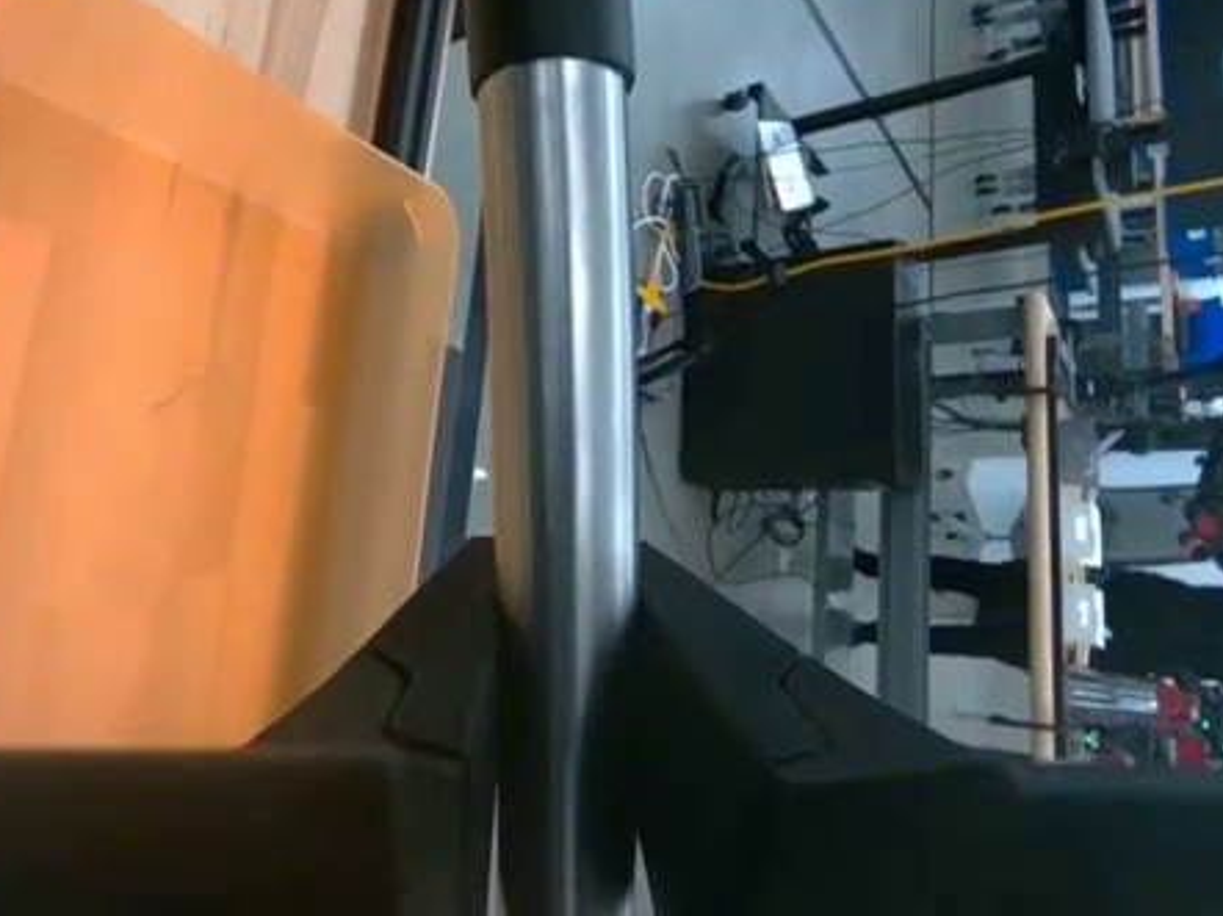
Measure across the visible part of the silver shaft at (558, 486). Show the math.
Physical size: about 1.3 cm
Edge pixels: (493, 488), (634, 484)
Size in the image = sqrt((634 - 493)^2 + (488 - 484)^2) = 141 px
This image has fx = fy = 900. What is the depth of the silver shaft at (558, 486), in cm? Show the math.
Depth = focal length * physical size / size in the image = 900 * 1.3 / 141 = 8.3 cm
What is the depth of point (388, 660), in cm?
7.2
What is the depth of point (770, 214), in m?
2.730
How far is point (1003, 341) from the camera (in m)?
2.609
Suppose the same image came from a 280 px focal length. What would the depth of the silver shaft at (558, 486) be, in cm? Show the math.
Depth = focal length * physical size / size in the image = 280 * 1.3 / 141 = 2.6 cm
